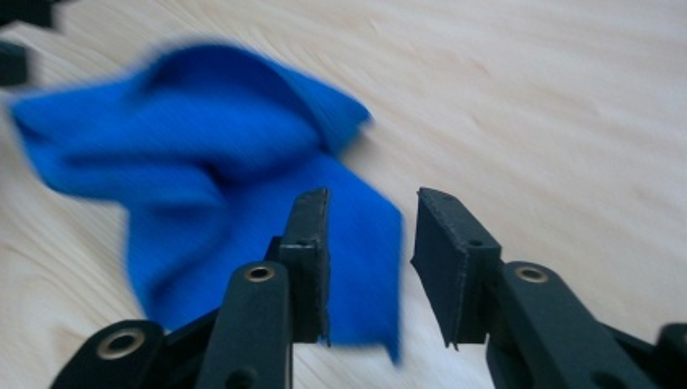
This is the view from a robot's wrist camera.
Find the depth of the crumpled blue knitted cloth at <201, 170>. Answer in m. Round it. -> 0.17 m.
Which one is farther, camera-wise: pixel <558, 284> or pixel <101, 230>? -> Pixel <101, 230>.
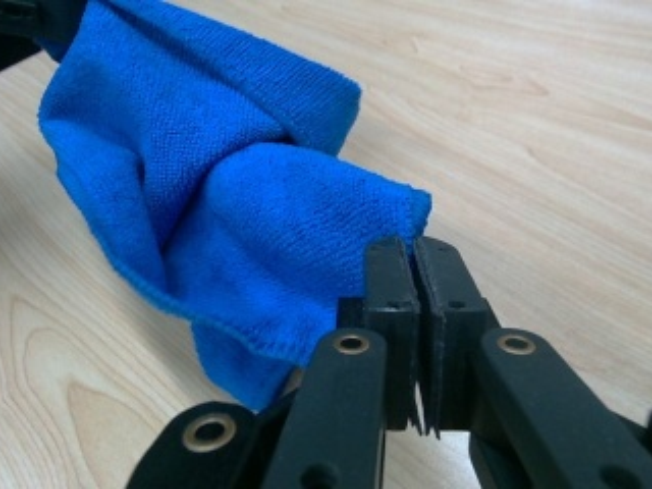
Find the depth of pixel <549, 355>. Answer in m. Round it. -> 0.06 m.
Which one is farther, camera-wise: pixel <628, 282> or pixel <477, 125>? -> Pixel <477, 125>.
